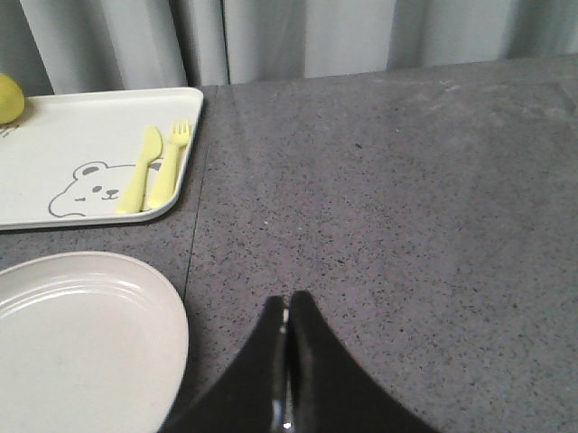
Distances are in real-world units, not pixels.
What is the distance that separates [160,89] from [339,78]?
0.246m

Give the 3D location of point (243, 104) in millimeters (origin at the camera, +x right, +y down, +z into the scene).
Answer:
(-56, -134, 584)

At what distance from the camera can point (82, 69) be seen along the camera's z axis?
0.643 meters

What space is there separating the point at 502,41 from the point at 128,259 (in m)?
0.588

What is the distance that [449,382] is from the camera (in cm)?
27.7

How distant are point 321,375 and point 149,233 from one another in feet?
1.155

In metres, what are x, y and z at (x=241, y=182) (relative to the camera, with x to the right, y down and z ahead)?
(-0.046, -0.024, 0.452)

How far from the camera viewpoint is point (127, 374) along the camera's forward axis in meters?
0.297

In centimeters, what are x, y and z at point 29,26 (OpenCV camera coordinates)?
(-35.6, -24.9, 62.1)

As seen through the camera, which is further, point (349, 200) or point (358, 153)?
point (358, 153)

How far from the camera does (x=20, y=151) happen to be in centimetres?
52.2

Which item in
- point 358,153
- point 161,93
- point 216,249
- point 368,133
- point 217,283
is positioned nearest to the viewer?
point 217,283

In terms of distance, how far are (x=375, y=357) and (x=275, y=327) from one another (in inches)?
8.73

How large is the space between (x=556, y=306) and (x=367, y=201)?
0.558 ft

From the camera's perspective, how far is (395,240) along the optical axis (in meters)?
0.375

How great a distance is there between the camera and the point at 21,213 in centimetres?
43.4

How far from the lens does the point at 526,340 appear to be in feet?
0.971

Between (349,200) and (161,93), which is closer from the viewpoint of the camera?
(349,200)

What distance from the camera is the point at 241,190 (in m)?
0.441

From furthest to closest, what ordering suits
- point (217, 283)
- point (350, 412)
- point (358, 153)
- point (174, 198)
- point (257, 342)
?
point (358, 153), point (174, 198), point (217, 283), point (257, 342), point (350, 412)

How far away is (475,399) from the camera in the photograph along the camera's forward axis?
0.882 ft

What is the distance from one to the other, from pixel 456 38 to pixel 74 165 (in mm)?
532

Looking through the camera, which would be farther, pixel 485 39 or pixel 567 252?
pixel 485 39
